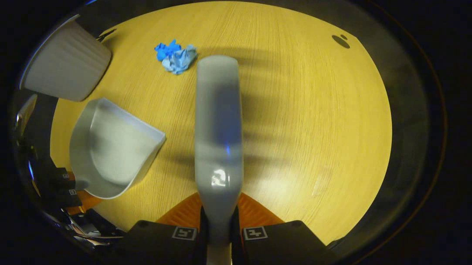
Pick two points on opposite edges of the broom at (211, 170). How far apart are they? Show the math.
Physical size ≈ 3.4 cm
Endpoints: (195, 170), (243, 170)
Size in pixels = 243 - 195 = 48 px
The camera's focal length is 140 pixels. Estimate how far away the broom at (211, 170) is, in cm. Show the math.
Depth = focal length × physical size / size in pixels = 140 × 3.4 / 48 = 9.9 cm
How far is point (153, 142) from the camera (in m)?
0.184
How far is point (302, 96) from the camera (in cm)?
15.9
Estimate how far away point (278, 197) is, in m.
0.152
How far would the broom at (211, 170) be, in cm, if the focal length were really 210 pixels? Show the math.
Depth = focal length × physical size / size in pixels = 210 × 3.4 / 48 = 14.9 cm
